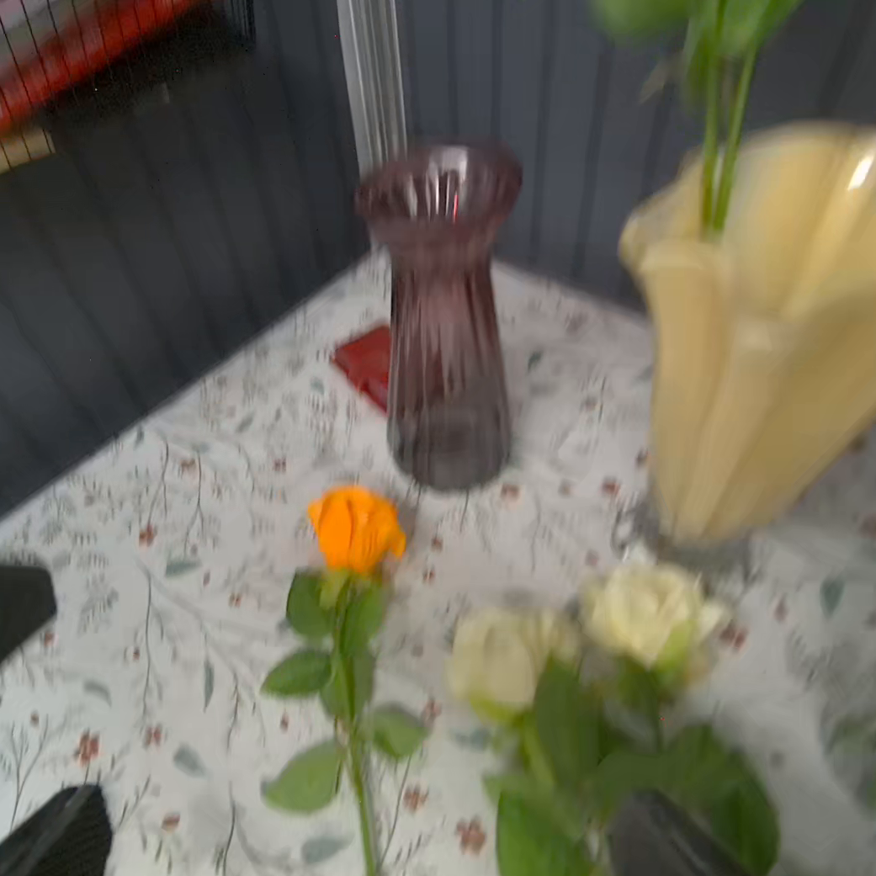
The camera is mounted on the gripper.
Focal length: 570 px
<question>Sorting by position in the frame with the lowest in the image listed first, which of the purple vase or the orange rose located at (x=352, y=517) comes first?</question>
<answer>The orange rose</answer>
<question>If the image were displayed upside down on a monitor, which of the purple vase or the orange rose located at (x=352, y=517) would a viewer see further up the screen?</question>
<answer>The orange rose</answer>
